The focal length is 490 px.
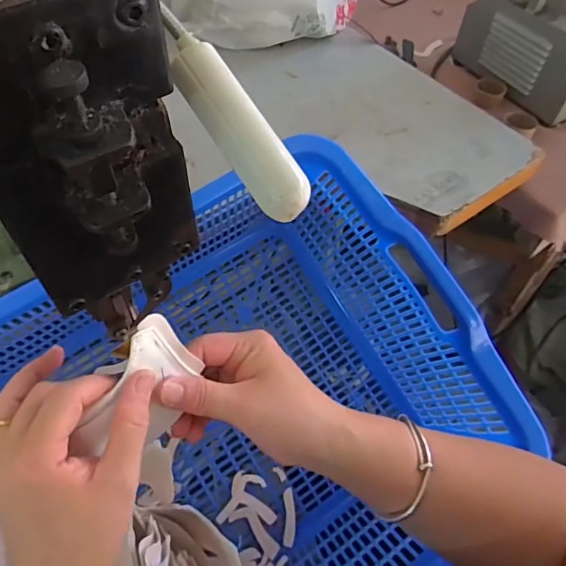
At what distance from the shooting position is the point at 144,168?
19.3 centimetres

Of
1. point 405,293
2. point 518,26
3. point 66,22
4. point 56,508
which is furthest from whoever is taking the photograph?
point 518,26

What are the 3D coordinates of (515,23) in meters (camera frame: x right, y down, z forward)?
(0.321, -0.360, 0.650)

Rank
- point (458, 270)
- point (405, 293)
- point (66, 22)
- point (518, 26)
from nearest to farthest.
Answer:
point (66, 22) < point (405, 293) < point (518, 26) < point (458, 270)

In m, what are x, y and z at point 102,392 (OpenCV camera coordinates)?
(-0.104, 0.061, 0.288)

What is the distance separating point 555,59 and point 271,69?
0.377 m

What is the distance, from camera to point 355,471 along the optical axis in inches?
13.01

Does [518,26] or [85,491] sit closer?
[85,491]

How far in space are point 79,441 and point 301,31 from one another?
24.25 inches

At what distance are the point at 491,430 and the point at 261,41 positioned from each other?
58.4 cm

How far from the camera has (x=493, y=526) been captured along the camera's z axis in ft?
1.142

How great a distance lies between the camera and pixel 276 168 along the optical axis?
19.2cm

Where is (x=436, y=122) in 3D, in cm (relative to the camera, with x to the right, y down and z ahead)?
(19.4, -20.5, 61.0)

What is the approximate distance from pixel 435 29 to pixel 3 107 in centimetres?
85.8

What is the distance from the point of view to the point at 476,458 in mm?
355

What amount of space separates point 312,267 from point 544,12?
0.454m

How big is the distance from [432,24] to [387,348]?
59.8 cm

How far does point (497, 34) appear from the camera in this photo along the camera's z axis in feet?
2.230

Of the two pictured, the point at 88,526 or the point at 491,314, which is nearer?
the point at 88,526

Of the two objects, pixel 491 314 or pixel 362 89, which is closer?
pixel 362 89

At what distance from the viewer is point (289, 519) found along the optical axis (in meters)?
0.580

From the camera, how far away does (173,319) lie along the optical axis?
59.6 centimetres

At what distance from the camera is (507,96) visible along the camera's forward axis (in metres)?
0.714
